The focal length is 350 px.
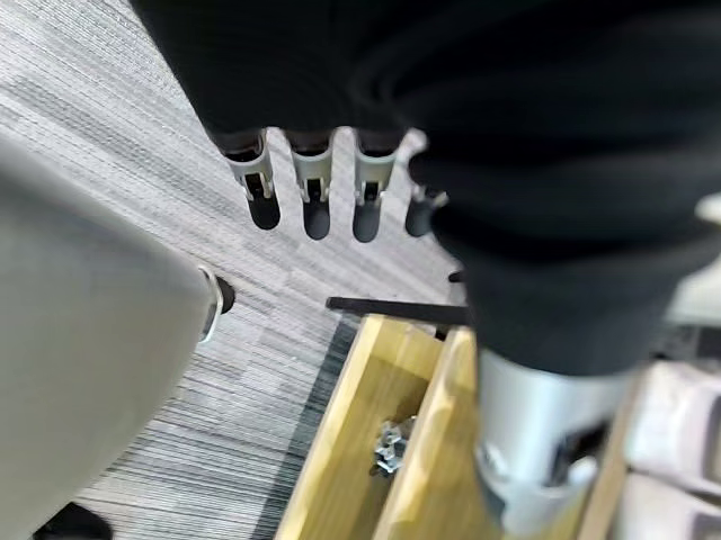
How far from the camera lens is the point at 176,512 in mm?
541

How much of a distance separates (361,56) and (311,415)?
663 millimetres

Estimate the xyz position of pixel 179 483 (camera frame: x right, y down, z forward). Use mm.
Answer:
(-291, 291, 542)

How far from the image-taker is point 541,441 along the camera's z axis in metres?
0.064

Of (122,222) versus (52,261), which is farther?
(122,222)

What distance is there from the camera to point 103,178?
1.565 ft

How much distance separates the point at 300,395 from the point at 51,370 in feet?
1.795

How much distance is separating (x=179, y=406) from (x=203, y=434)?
6.0 centimetres

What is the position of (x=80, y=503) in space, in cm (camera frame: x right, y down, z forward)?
(-39.1, 28.5, 47.4)

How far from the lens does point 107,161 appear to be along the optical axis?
0.478 m

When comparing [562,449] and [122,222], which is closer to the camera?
[562,449]

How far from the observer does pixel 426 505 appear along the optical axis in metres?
0.415

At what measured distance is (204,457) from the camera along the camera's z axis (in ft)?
1.833

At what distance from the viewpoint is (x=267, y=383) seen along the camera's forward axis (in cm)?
60.8

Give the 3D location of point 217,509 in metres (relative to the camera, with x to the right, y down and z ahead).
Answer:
(-0.245, 0.350, 0.573)

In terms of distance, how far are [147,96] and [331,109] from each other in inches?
22.56

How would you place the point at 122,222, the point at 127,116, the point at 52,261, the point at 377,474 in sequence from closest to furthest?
the point at 52,261
the point at 122,222
the point at 127,116
the point at 377,474

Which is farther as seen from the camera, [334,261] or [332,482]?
[334,261]

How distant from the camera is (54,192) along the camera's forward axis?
0.337ft

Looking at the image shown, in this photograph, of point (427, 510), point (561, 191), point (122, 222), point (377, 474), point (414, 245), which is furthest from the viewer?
point (414, 245)

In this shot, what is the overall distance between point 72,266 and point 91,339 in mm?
31

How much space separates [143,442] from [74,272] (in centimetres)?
51.5

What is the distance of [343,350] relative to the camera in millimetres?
684
